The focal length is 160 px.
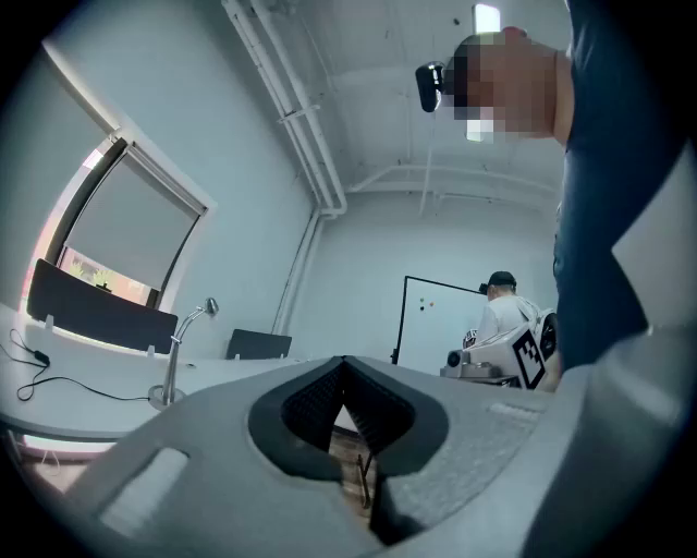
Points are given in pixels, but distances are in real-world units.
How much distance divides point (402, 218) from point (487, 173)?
1.35 m

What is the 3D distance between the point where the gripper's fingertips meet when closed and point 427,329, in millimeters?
1244

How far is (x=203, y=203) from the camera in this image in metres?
0.92

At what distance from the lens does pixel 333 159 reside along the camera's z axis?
2160 mm

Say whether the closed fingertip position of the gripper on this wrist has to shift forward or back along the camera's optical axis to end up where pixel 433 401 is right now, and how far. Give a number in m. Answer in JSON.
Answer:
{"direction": "back", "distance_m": 0.055}

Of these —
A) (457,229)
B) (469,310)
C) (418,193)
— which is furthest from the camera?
(418,193)

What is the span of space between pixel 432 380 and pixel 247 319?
157.3 cm

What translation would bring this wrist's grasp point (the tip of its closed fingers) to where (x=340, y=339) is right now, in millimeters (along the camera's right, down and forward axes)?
(-76, 642, 1646)

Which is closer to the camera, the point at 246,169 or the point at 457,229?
the point at 246,169

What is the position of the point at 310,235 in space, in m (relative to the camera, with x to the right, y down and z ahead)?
(-0.465, -0.536, 2.095)

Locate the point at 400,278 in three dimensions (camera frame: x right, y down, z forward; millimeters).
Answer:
(643, 19, 1916)

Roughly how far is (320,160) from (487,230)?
8.186 feet

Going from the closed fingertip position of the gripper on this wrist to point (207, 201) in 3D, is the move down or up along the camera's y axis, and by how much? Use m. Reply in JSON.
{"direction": "up", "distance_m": 0.586}

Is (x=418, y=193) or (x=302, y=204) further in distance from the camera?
(x=418, y=193)

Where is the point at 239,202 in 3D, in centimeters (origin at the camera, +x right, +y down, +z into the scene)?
(-85.0, -59.2, 110.6)

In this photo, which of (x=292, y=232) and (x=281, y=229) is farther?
(x=292, y=232)

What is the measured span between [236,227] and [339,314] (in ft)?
4.44

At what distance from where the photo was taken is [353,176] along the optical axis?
2453mm

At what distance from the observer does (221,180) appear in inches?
36.09

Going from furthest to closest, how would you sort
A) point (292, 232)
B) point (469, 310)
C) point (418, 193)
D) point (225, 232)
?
point (418, 193) > point (292, 232) > point (469, 310) > point (225, 232)

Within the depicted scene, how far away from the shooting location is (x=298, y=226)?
1.95 m

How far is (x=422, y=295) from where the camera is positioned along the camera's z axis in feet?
4.03

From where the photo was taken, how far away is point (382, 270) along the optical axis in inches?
78.34

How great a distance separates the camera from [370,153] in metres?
2.08

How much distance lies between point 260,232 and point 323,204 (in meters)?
1.13

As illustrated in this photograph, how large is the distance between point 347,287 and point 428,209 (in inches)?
66.82

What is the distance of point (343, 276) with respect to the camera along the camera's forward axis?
6.716 ft
